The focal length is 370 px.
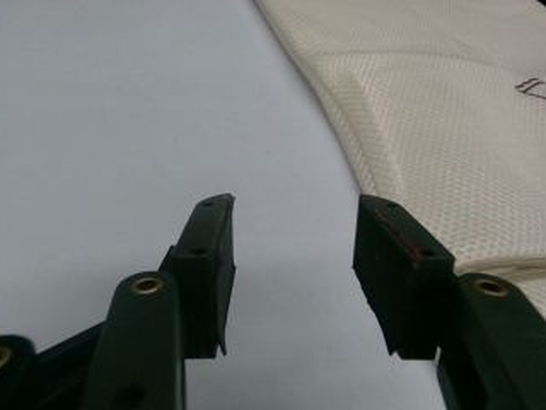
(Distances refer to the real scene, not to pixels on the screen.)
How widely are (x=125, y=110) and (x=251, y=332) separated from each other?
0.147m

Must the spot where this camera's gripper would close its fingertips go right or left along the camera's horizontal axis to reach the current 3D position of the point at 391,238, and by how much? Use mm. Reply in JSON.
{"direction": "right", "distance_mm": 21}

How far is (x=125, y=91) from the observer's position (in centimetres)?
22.3

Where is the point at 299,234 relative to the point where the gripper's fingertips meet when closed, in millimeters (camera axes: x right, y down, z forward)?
(7, 7, 68)

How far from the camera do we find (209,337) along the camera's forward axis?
77 millimetres

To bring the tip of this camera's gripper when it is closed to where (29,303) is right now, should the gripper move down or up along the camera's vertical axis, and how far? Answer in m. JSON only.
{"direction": "down", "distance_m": 0.030}

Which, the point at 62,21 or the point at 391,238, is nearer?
the point at 391,238

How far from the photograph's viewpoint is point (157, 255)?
0.159 m

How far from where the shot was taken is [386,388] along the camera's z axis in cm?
14.5

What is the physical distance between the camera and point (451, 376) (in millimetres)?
70

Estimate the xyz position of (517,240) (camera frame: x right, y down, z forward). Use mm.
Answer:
(121, 17, 187)

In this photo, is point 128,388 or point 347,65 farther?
point 347,65

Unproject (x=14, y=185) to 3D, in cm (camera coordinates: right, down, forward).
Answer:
(-12.0, -0.9, 16.7)

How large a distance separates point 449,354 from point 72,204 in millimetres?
160

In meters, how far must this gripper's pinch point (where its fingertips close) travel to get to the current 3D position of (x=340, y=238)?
0.078

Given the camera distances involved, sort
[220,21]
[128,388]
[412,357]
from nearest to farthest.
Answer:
[128,388], [412,357], [220,21]

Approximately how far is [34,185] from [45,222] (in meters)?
0.023

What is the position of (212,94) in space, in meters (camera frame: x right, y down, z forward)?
(-0.039, -0.071, 0.237)

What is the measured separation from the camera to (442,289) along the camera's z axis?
75mm

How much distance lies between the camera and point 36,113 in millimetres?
197

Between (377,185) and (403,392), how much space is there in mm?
102

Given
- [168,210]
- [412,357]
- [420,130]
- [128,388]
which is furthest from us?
[420,130]

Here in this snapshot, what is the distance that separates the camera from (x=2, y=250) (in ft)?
0.482

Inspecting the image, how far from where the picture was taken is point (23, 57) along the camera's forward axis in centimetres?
22.5

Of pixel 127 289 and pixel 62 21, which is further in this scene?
pixel 62 21

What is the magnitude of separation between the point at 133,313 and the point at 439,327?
0.194 feet

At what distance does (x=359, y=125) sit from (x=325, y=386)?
149 mm
